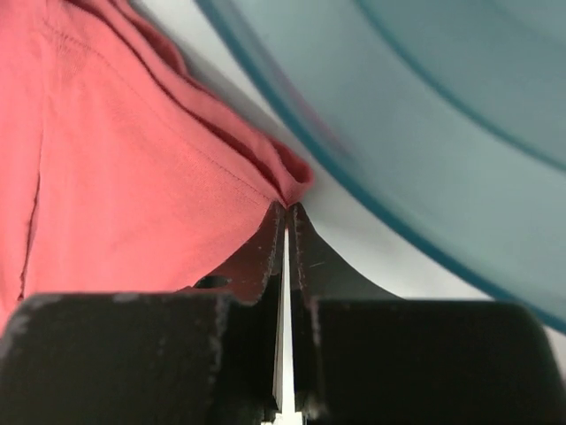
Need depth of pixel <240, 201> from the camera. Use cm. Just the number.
16
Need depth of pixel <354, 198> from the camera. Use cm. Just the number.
14
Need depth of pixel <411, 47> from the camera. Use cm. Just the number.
11
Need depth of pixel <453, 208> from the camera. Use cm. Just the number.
12
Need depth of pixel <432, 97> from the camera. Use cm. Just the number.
11
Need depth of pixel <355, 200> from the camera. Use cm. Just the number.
14
